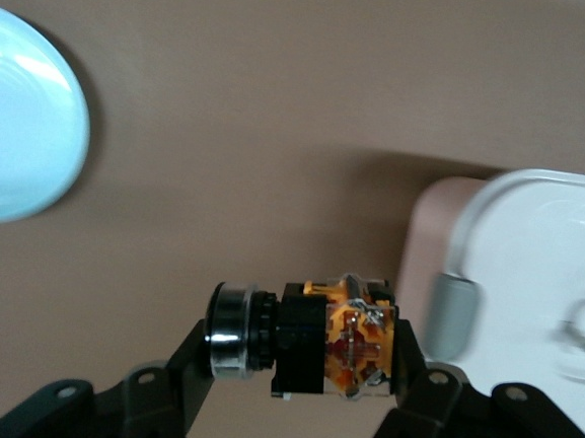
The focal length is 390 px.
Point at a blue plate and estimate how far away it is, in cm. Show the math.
Position in the image: (44, 110)
Edges: (44, 38), (44, 208)
Size in the image = 208 - 38 = 170 px
Actual size ~ 15.0 cm
Distance = focal length * actual size / size in the image = 390 * 15.0 / 170 = 34.4 cm
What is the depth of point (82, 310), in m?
0.40
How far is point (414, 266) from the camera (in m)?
0.39
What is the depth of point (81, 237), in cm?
38.1
